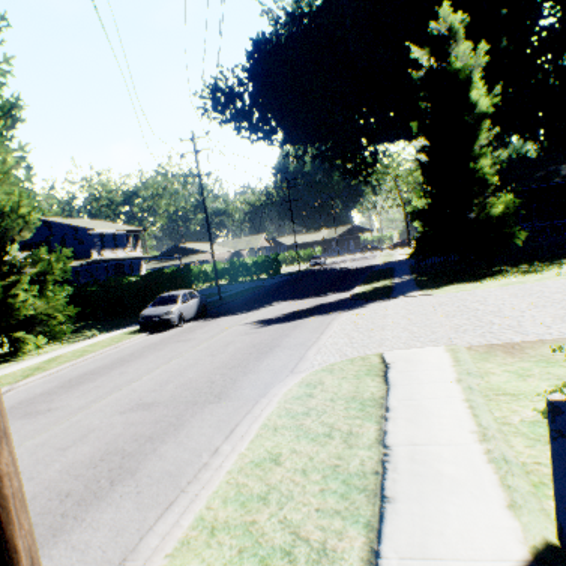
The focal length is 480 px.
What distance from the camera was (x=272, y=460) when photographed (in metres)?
6.11

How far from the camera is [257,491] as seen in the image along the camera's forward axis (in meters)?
5.31

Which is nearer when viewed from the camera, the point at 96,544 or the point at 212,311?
the point at 96,544

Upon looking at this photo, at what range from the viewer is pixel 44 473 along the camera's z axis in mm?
6924

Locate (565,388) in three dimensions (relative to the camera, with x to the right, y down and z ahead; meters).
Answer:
(4.39, 1.68, 7.61)

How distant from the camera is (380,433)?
653 centimetres

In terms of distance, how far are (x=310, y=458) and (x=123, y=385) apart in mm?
7576

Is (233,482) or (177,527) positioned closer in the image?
(177,527)

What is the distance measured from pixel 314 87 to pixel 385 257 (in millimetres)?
25980

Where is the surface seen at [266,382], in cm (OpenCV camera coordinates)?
(-38, 221, 1038)

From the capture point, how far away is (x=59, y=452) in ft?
25.4

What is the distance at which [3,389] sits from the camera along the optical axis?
43.9ft

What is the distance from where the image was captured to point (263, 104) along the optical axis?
5205cm

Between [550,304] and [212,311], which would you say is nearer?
[550,304]

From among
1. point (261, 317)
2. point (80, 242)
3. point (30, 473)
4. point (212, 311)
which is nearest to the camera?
point (30, 473)

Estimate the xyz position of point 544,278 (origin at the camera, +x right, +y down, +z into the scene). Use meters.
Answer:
(11.03, -0.08, 21.04)

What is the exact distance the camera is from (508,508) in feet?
14.4

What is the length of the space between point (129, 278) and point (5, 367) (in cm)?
1837

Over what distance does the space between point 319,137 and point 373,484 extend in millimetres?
46365

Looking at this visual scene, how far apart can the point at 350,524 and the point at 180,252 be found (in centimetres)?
7560

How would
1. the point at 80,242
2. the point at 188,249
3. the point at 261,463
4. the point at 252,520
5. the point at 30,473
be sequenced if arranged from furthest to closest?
the point at 188,249 → the point at 80,242 → the point at 30,473 → the point at 261,463 → the point at 252,520

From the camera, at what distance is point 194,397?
10015mm

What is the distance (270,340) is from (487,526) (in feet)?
38.0
